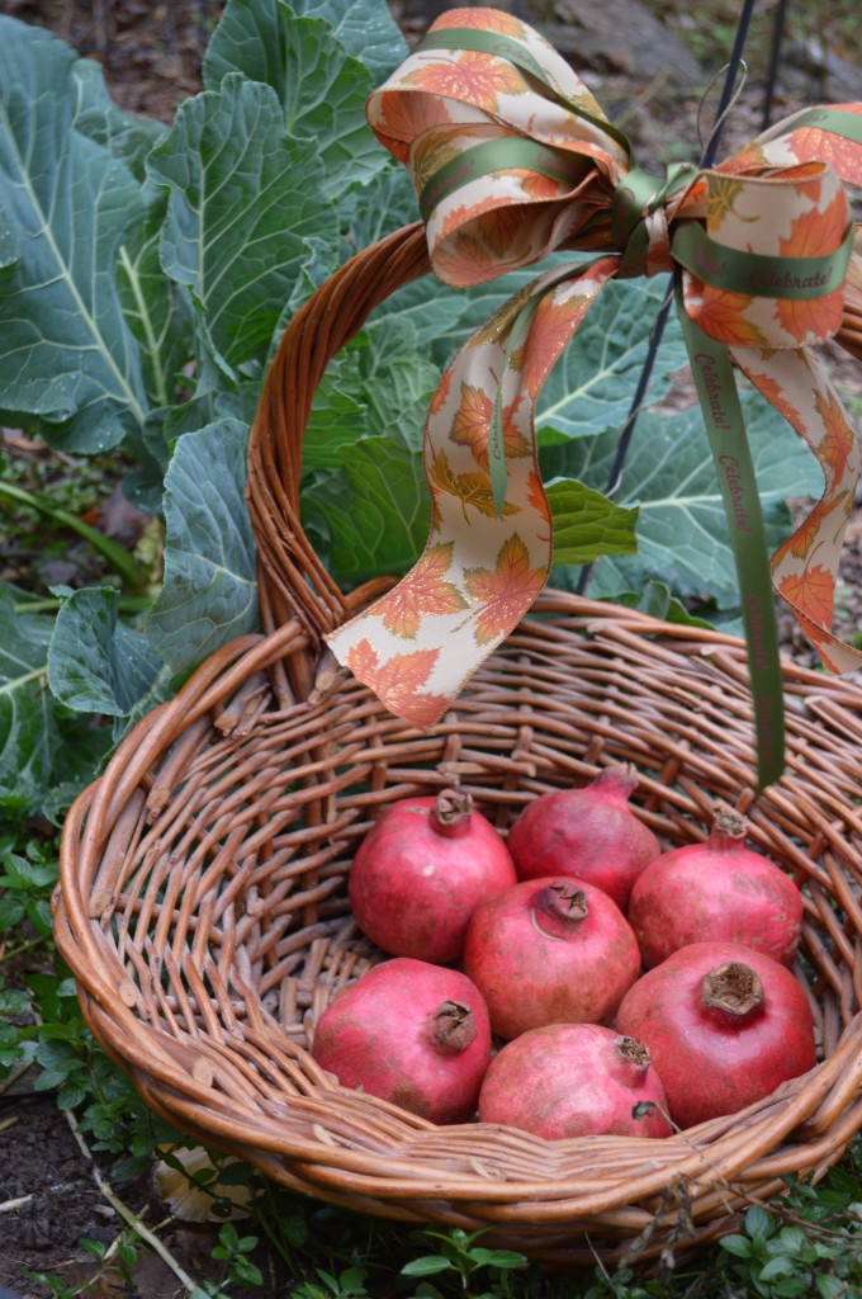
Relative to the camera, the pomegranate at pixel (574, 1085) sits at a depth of 75.4 cm.
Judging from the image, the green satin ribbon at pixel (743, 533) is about 20.7 cm long.
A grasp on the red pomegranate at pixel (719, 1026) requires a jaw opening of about 8.5 cm.
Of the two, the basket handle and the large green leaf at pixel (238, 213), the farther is the large green leaf.
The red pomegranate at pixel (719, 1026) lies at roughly 78.6 cm from the camera.
